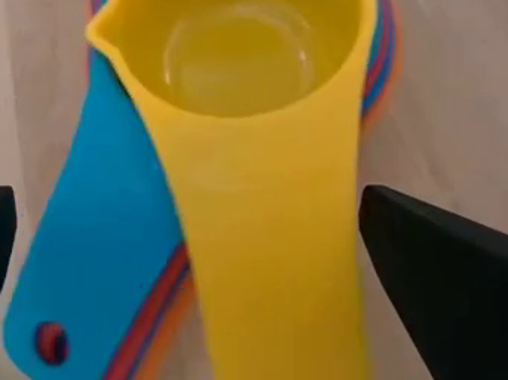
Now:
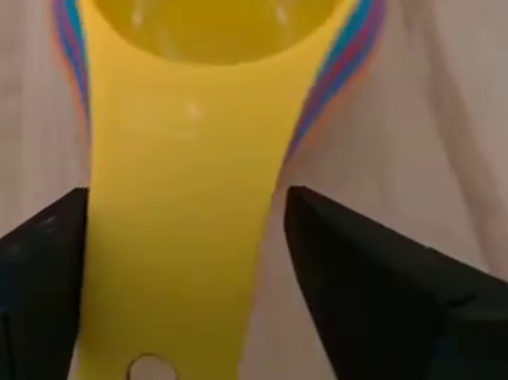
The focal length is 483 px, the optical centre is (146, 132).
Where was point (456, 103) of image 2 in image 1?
out of view
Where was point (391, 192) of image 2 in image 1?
[502, 132]
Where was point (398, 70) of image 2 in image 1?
[480, 19]
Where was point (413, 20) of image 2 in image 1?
out of view
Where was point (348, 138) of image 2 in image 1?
[447, 90]
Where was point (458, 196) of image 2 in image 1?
out of view
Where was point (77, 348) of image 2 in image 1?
moved
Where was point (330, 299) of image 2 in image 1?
on the gripper
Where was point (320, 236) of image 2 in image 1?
on the gripper
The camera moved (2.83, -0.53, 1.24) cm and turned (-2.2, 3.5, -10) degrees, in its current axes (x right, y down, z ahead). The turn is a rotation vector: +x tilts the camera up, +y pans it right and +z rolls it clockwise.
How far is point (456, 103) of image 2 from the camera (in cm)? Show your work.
Same point in image 1: out of view, so can't triangulate
Depth by eye ≈ 15.5 cm
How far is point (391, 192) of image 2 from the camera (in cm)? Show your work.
Same point in image 1: (502, 132)
Lens distortion: too large to triangulate
Depth by eye ≈ 14.7 cm
